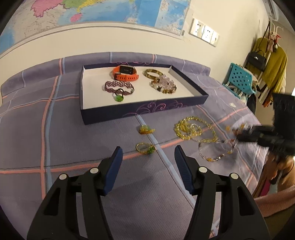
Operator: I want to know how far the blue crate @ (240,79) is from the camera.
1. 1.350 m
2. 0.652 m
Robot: 2
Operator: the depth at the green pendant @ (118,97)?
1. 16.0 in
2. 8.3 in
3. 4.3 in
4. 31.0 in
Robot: 2
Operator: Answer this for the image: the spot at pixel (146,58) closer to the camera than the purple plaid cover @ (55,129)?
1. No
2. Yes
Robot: 1
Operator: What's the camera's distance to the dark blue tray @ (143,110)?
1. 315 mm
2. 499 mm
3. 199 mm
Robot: 3
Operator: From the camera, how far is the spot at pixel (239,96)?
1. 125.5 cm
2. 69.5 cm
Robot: 2
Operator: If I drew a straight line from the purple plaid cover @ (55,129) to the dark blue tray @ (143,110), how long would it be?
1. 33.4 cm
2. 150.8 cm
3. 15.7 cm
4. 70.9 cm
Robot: 3
